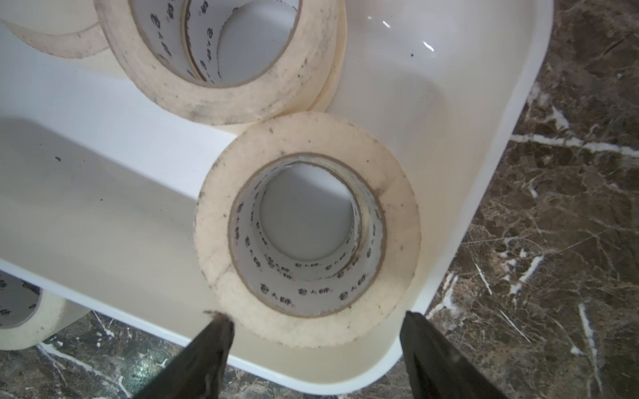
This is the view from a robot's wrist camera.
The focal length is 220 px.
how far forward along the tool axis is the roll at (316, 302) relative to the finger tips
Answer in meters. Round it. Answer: 0.03
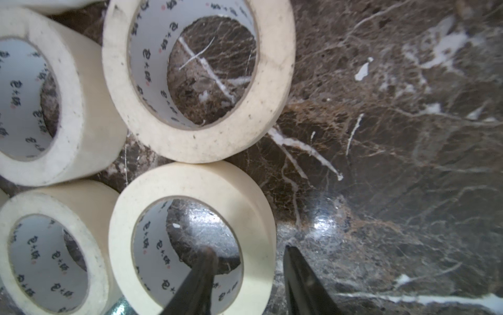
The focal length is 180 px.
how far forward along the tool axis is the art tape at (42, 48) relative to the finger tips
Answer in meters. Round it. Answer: 0.07
